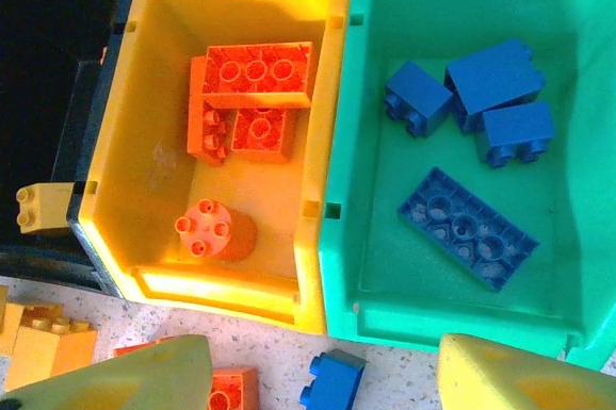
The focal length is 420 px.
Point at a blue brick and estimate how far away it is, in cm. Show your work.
Pixel: (444, 210)
Edges: (415, 191), (518, 267)
Size in pixels = √((518 - 415)² + (267 - 191)²) = 128 px
Real size ≈ 6.2 cm
Depth = focal length × real size / size in pixels = 420 × 6.2 / 128 = 20.3 cm
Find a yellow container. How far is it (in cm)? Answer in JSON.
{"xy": [143, 183], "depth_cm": 23.1}
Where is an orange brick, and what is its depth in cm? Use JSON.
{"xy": [233, 398], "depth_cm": 22.6}
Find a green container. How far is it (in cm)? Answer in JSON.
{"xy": [427, 10], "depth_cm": 21.1}
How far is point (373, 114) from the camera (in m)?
0.216
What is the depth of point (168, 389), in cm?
7.0
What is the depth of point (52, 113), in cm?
30.8
